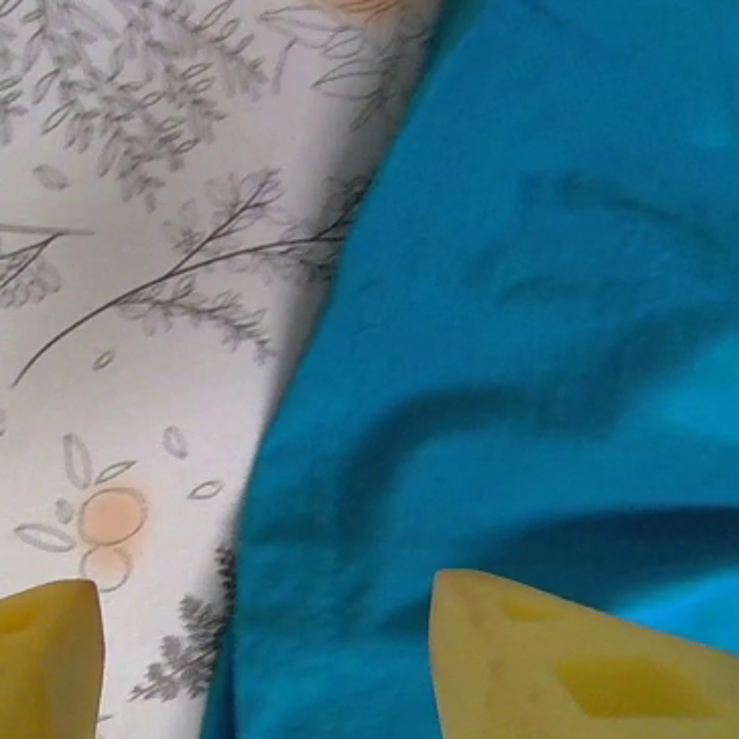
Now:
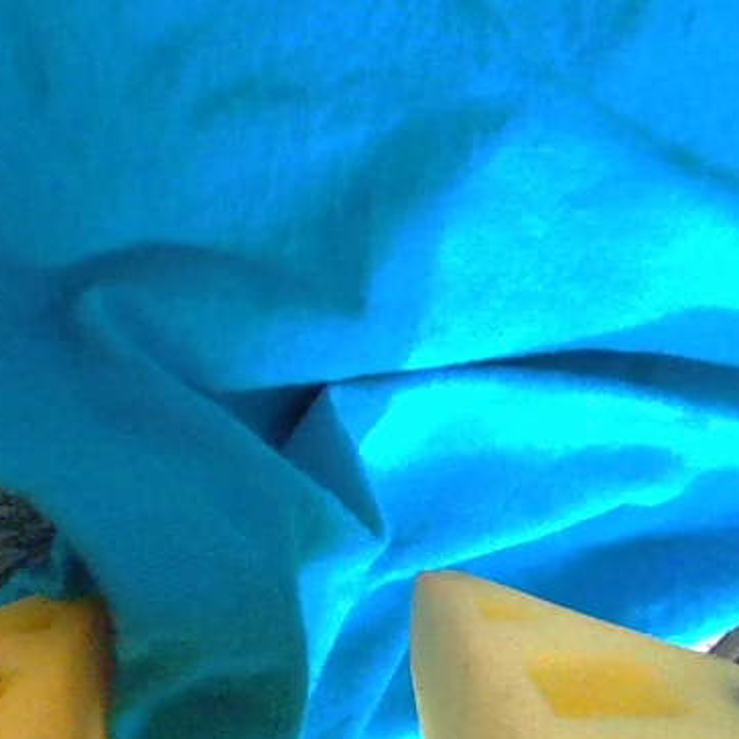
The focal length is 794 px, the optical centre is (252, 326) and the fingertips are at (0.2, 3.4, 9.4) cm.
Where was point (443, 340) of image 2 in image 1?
[669, 475]
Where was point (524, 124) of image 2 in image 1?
out of view
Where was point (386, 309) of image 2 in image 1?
[626, 447]
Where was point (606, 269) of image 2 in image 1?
out of view
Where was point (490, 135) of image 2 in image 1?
[714, 329]
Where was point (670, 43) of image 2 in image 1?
out of view
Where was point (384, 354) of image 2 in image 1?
[624, 478]
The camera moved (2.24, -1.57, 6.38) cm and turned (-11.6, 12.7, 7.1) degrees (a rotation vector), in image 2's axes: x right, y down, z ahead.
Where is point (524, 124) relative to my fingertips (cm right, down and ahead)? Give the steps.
In image 1: out of view, so can't triangulate
Depth by eye ≈ 14.2 cm
Right of the camera = (x - centre x) * depth / focal length = (524 - 252) * 14.2 / 794 = 4.9 cm
Down from the camera = (y - centre y) * depth / focal length = (124 - 326) * 14.2 / 794 = -3.6 cm
From the fingertips = (right, down, depth) - fingertips = (4.9, -3.6, 14.2) - (0.2, 3.4, 9.4) = (4.7, -7.0, 4.8) cm
If I closed now, would that point be between the fingertips? no
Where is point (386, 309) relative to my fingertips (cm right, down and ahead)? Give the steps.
In image 1: (626, 447)
Lens distortion: small
Without the rotation = (626, 447) rotated by (11.6, -12.7, -7.1) degrees = (428, 249)
Shift in y = 249 - 309 = -60 px
Pixels from centre = 249 - 326 = -77 px
Depth = (focal length * move down - pixels from centre * move ahead) / shift = (794 * (-1.57) - (-77) * 6.38) / (-60) = (-1246.58 - (-491.26)) / (-60) = -755.32 / (-60) = 12.6 cm
Right of the camera = (x - centre x) * depth / focal length = (386 - 252) * 12.6 / 794 = 2.1 cm
Down from the camera = (y - centre y) * depth / focal length = (309 - 326) * 12.6 / 794 = -0.3 cm
From the fingertips = (right, down, depth) - fingertips = (2.1, -0.3, 12.6) - (0.2, 3.4, 9.4) = (1.9, -3.7, 3.2) cm
If I closed now, would that point be between the fingertips? no
